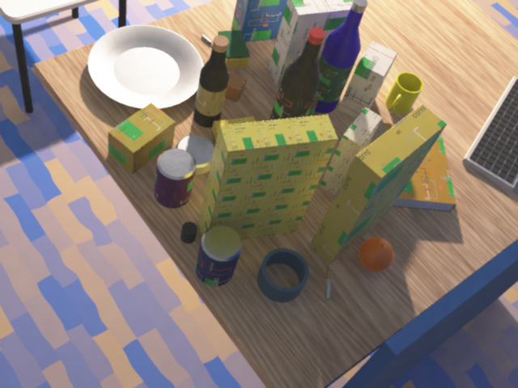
quick check: the sponge seen at (235, 49) or the box seen at (350, 149) closer to cam?
Answer:
The box.
quick check: point (356, 32) or point (209, 35) closer to cam?
Answer:
Point (356, 32).
quick check: point (49, 350) or point (281, 112) closer to cam?
Answer:
Point (281, 112).
quick check: point (112, 131) or point (511, 153) closer to cam?
Answer:
Point (112, 131).
Any idea how far the sponge seen at (235, 49) is from the plug seen at (328, 284)?
Answer:
61cm.
If you stretched a string from the can seen at (199, 151) straight to the box seen at (350, 149), how long would it be?
Answer:
31cm.
